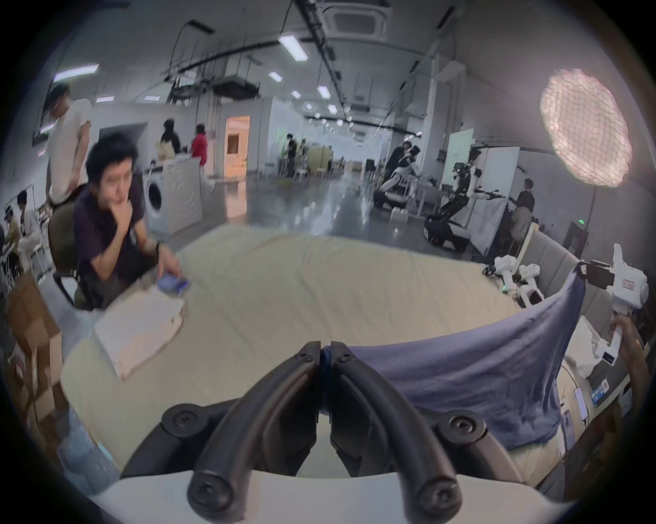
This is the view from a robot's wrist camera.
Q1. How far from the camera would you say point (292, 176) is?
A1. The depth of point (292, 176) is 5660 millimeters.

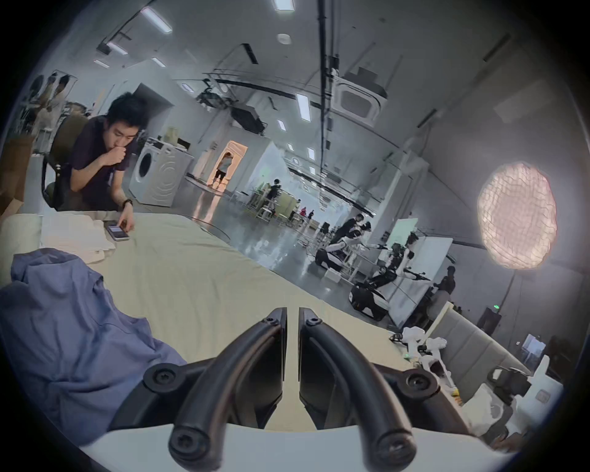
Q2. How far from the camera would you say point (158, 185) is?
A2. The depth of point (158, 185) is 1772 millimeters.

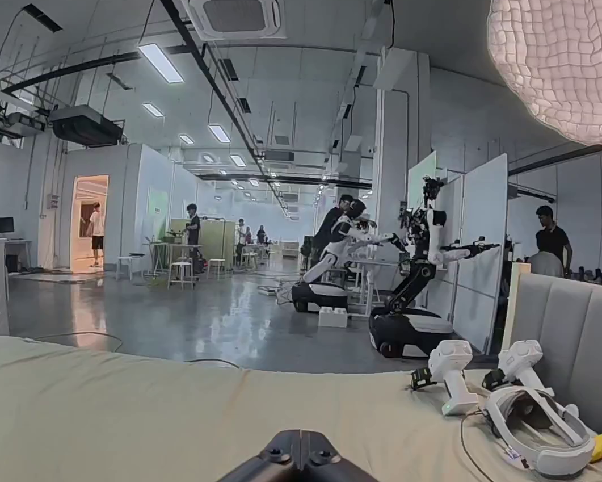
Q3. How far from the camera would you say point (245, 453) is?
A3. The depth of point (245, 453) is 490 millimeters.

